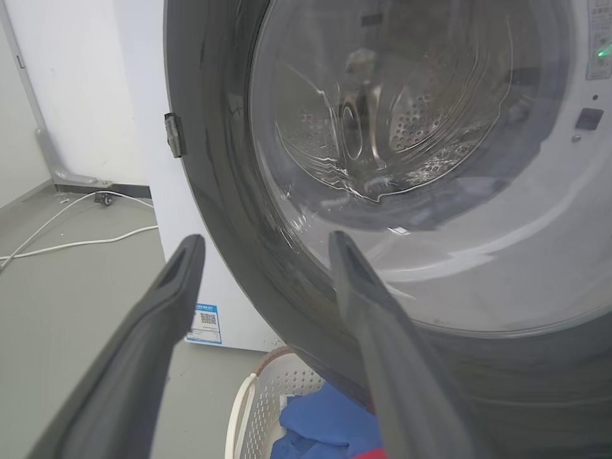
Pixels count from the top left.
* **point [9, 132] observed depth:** 33.0 inches
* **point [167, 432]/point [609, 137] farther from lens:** Point [167, 432]
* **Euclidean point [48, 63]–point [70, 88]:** 3.5 inches
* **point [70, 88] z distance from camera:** 34.4 inches
